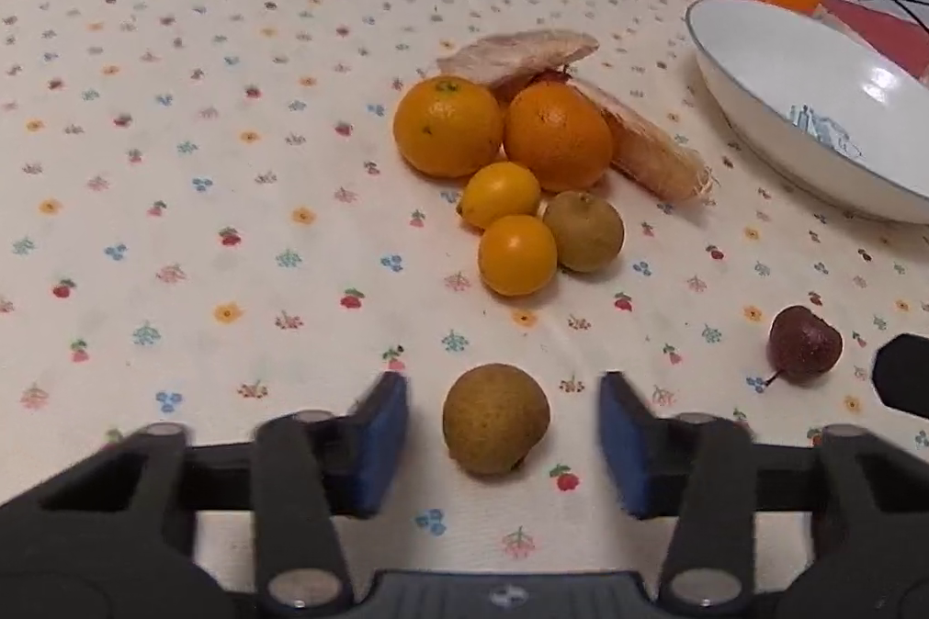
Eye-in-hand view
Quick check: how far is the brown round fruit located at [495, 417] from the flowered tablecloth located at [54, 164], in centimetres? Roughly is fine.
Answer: Approx. 18 cm.
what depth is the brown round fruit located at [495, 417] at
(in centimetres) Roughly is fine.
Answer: Approx. 15 cm.
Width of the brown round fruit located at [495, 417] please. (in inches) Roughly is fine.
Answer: Approx. 1 in.
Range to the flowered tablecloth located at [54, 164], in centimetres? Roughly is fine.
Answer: Approx. 20 cm.
